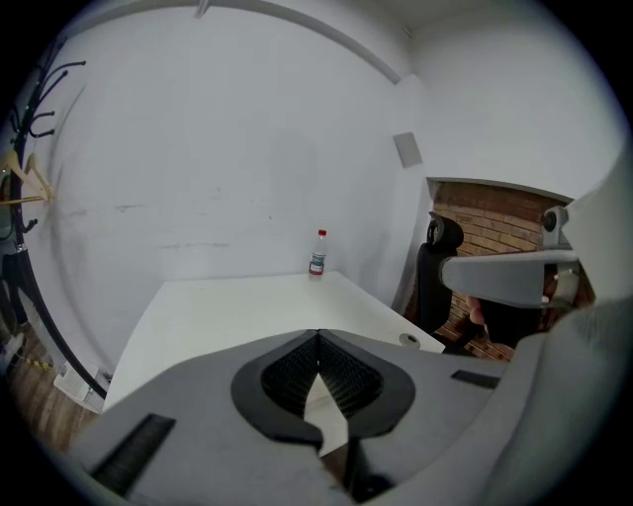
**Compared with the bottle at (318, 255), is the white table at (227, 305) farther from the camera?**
No

